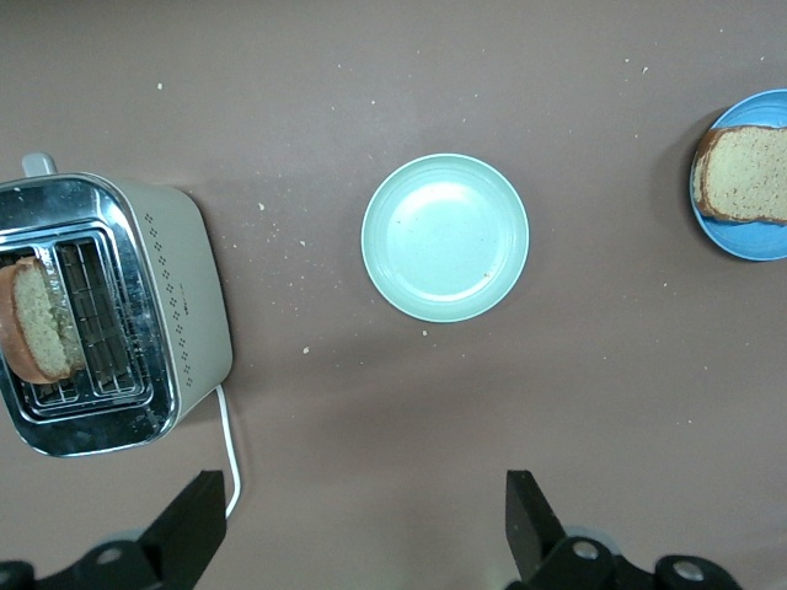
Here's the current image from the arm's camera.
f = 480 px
Q1. As seen from the camera, a string stretched from the gripper to the toaster would run in which direction, left or right?
A. right
B. left
A1. B

Q2. Seen from the wrist camera, should the robot steer its gripper right or left to approach the toaster?
A. right
B. left
A2. B

